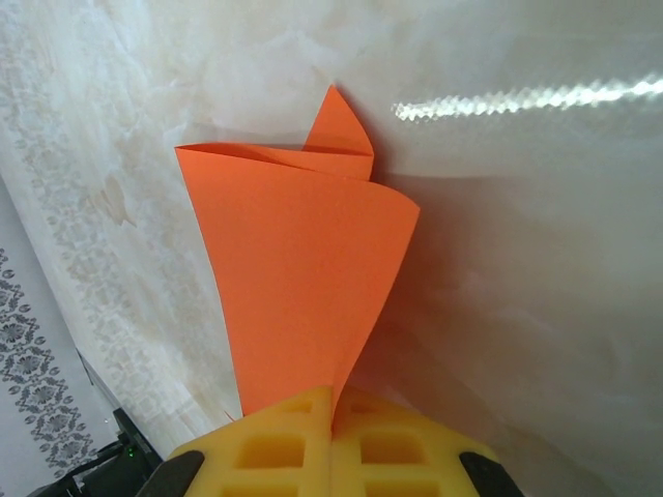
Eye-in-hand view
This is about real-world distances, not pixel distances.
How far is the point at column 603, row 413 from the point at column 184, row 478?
6.4 centimetres
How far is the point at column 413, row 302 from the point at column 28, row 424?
78.9 centimetres
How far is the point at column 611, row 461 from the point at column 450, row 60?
6.9 centimetres
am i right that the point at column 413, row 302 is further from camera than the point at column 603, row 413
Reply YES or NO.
YES
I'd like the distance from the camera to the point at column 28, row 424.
63.8 centimetres
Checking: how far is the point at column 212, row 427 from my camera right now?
23.2 centimetres
